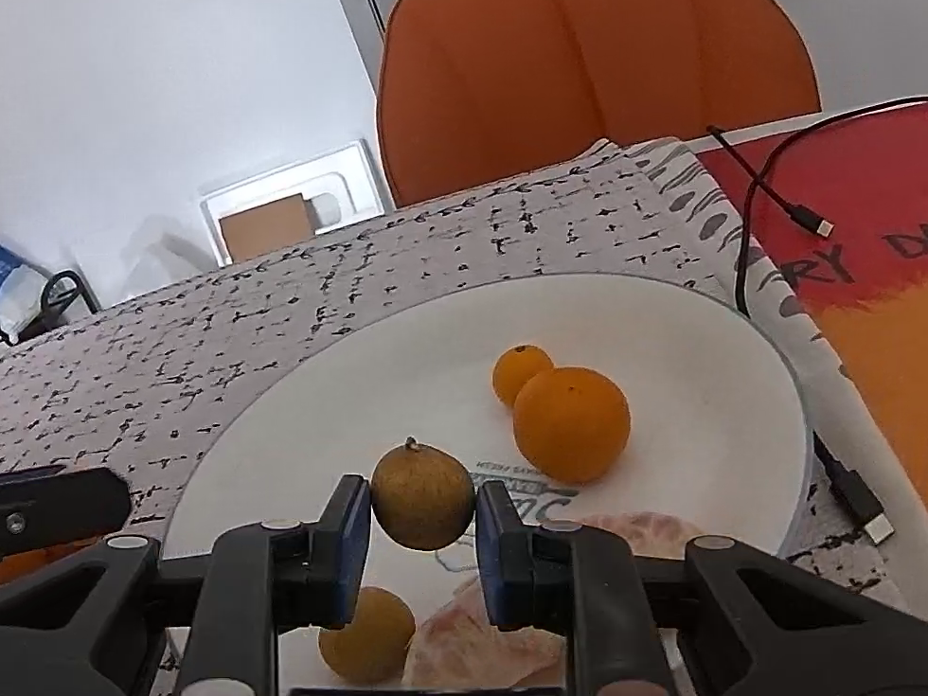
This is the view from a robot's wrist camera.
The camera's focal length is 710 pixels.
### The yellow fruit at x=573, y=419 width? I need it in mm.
Approximately 38 mm.

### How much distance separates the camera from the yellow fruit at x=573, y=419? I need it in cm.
I'd say 21.8 cm.

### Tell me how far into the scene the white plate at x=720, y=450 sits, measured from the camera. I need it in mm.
The camera is 200 mm from the white plate at x=720, y=450.

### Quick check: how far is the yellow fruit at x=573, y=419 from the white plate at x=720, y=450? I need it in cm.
About 4.7 cm apart.

